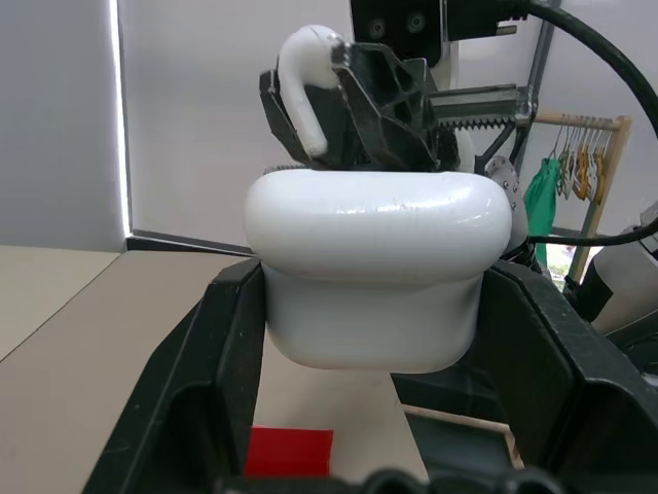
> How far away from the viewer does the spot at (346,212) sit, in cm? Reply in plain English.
The picture puts the spot at (346,212) at a depth of 7.5 centimeters.
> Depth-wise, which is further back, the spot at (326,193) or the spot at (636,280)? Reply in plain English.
Depth comparison of the spot at (326,193) and the spot at (636,280): the farther is the spot at (636,280).
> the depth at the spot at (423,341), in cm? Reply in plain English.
The estimated depth of the spot at (423,341) from the camera is 8.9 centimeters.
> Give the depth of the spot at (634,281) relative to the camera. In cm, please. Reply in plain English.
The spot at (634,281) has a depth from the camera of 28.9 centimeters.
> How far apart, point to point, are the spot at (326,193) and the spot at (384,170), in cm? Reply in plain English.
distance from the spot at (326,193) to the spot at (384,170) is roughly 3.4 centimeters
